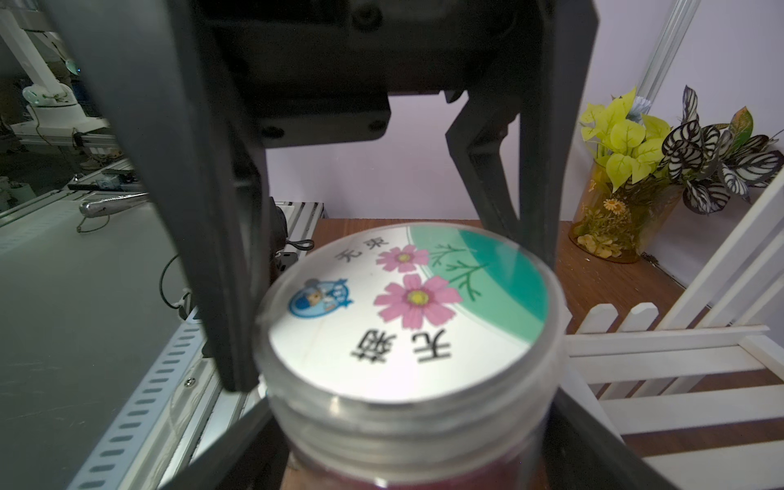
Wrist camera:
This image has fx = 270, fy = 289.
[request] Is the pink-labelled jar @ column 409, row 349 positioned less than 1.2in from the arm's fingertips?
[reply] no
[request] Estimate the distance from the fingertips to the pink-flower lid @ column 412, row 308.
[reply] ~4.5cm
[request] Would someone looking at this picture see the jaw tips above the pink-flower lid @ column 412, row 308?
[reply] no
